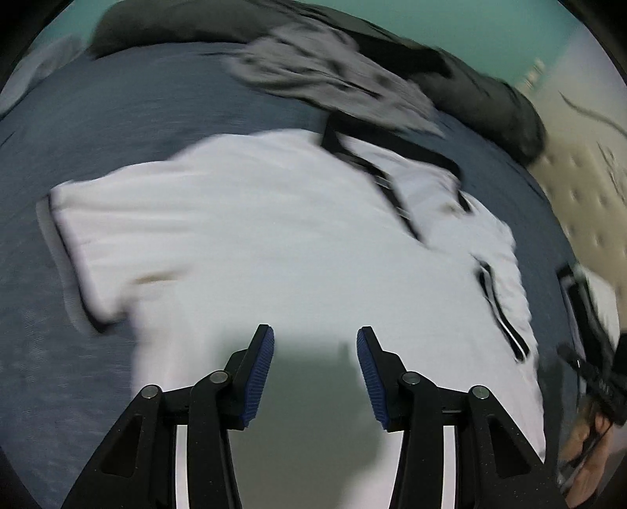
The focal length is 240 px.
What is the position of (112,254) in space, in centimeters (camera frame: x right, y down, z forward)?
(-13.7, -0.9, 12.4)

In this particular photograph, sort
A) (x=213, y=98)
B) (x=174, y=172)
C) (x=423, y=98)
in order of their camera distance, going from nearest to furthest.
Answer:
1. (x=174, y=172)
2. (x=213, y=98)
3. (x=423, y=98)

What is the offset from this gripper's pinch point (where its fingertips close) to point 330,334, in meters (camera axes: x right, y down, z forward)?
(0.012, 0.012, 0.033)

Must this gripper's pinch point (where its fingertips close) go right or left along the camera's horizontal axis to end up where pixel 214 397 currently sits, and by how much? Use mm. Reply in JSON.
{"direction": "left", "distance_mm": 31}

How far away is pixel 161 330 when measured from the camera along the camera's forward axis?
0.415 feet

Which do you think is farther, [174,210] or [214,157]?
[214,157]

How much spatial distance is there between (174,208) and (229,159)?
0.231 feet

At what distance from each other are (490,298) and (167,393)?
0.32 meters

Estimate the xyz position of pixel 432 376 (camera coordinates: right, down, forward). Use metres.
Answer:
(0.100, 0.091, 0.172)

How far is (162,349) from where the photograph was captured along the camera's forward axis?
0.407 feet

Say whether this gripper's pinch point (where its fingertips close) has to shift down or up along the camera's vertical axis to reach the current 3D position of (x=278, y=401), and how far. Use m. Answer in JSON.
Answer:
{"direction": "down", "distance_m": 0.048}

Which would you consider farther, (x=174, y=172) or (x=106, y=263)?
(x=174, y=172)

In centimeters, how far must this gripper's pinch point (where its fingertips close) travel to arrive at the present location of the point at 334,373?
4.5

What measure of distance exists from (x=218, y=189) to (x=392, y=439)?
234 millimetres

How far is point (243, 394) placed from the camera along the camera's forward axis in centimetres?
7.1

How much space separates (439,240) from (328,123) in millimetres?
195

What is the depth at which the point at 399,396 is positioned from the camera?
0.231ft

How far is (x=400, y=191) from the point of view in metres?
0.27

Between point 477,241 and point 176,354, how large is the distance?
0.37 meters

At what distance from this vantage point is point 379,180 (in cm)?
25.4

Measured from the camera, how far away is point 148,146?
0.19 m

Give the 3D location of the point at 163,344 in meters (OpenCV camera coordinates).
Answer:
(-0.093, 0.048, 0.125)

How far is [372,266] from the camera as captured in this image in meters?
0.20

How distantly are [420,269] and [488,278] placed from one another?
120 mm

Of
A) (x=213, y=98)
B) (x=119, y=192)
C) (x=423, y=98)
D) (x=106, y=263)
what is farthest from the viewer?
(x=423, y=98)

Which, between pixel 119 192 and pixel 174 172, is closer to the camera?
pixel 119 192

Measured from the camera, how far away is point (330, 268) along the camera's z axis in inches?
7.26
